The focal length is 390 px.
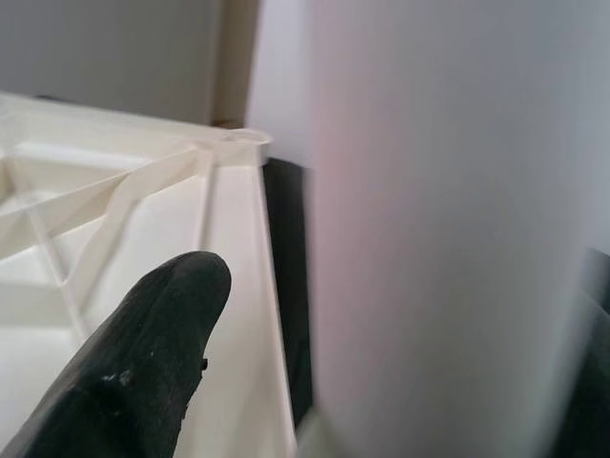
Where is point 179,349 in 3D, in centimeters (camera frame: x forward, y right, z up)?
(6.9, -2.2, -2.2)

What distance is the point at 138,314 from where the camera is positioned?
0.220ft

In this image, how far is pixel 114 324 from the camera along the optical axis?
0.07 meters

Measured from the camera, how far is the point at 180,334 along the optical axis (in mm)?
70

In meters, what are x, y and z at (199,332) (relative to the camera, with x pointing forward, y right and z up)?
(0.077, -0.021, -0.021)

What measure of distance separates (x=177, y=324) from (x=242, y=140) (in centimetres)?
39.7

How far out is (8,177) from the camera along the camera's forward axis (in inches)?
11.85

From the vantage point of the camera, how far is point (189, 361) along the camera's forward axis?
72mm

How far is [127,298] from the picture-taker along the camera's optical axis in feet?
0.26

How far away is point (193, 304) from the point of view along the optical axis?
0.08 metres

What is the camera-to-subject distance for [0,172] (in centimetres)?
30.7

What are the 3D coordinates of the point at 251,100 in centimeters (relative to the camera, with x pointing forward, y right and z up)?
(56.9, -8.0, 18.3)

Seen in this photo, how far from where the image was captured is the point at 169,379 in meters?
0.07
